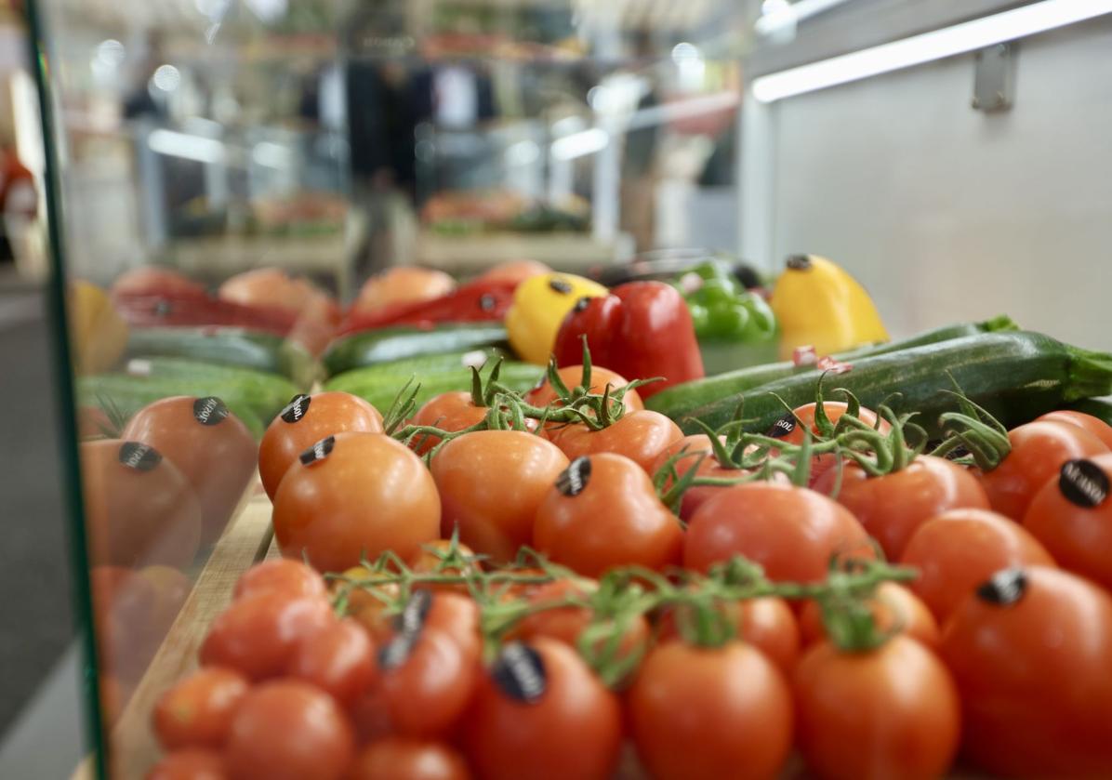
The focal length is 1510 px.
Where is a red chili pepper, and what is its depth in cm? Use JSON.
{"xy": [443, 308], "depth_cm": 122.4}
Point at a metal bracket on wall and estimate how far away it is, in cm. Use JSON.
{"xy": [994, 78], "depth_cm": 95.3}
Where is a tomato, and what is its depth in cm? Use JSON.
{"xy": [773, 531], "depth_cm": 58.7}
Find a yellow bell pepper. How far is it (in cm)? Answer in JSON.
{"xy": [544, 311], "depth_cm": 107.7}
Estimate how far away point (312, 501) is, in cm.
64.3
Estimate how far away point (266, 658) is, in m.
0.553
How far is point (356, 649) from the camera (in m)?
0.543
